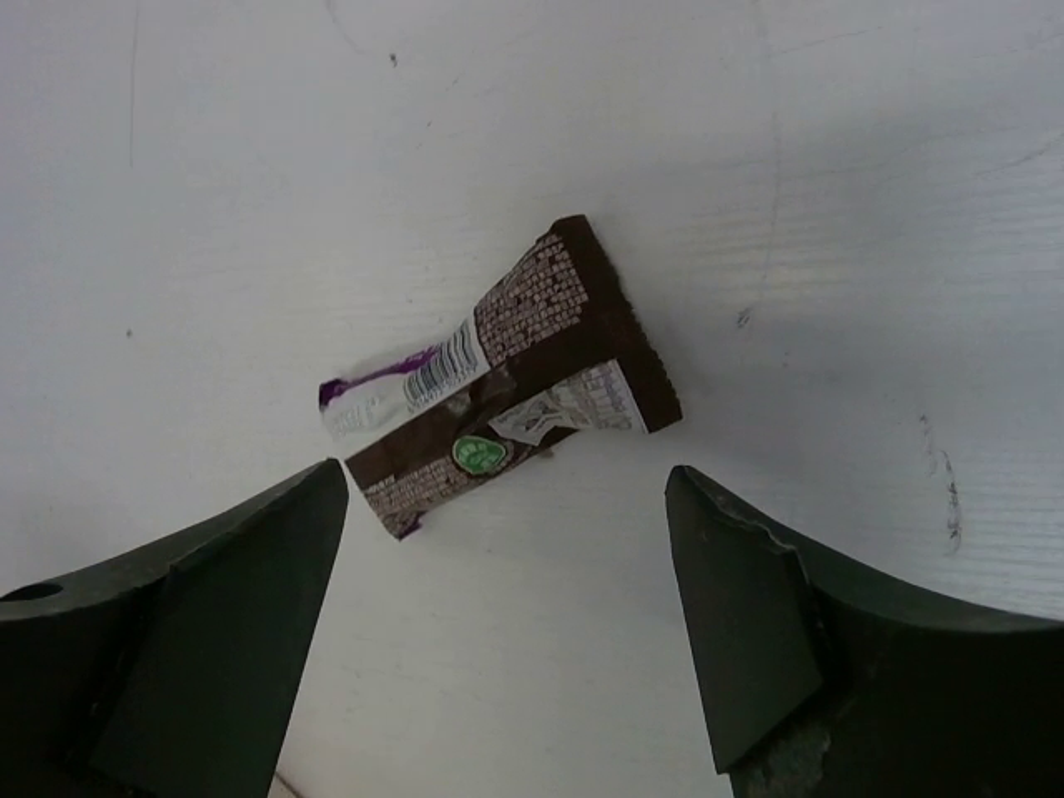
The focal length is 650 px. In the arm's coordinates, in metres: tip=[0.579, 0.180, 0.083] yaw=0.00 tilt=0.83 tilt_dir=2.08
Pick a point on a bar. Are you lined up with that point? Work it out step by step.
Bar: at (499, 393)
Spot straight below the gripper: (597, 433)
Gap right in the picture ≈ -0.018 m
Gap up in the picture ≈ 0.015 m
Picture right, in the arm's axes = (cos(yaw), sin(yaw)) = (cos(0.00), sin(0.00)) = (1.000, 0.000)
Picture up, in the arm's axes = (-sin(yaw), cos(yaw)) = (0.000, 1.000)
Move = gap right · picture right + gap up · picture up = -0.018 · (1.000, 0.000) + 0.015 · (0.000, 1.000) = (-0.018, 0.015) m
New position = tip + move = (0.579, 0.180) + (-0.018, 0.015) = (0.561, 0.195) m
Length of the move = √((-0.018)² + 0.015²) = 0.023 m
Lined up (within 0.02 m)? 0.023 ≥ 0.02, so no
